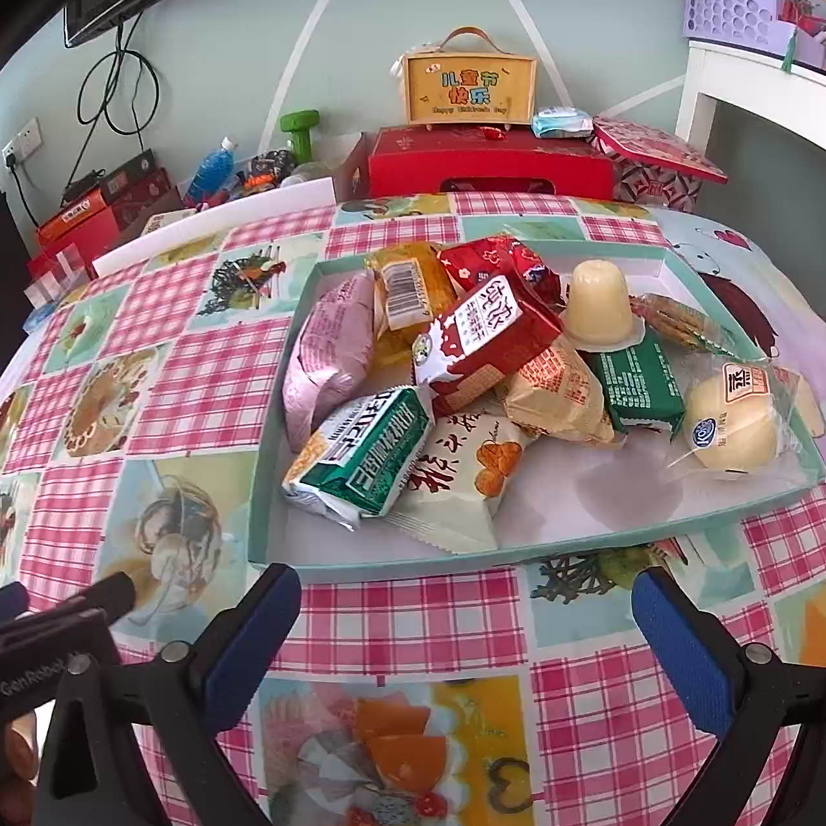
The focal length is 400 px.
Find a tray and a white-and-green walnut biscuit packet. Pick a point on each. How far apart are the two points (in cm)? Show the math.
Tray: pixel (609, 497), depth ≈ 18.6 cm
White-and-green walnut biscuit packet: pixel (349, 474), depth ≈ 14.7 cm
Offset across the image ≈ 11.5 cm
Depth offset = 18.6 − 14.7 = 3.9 cm
Straight-line distance = √(offset across the image² + depth offset²) = √(11.5² + 3.9²) = 12.1 cm
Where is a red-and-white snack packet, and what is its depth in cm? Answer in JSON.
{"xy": [475, 345], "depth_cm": 16.5}
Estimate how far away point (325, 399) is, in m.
0.183
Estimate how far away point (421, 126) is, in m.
0.516
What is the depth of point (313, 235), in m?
0.332
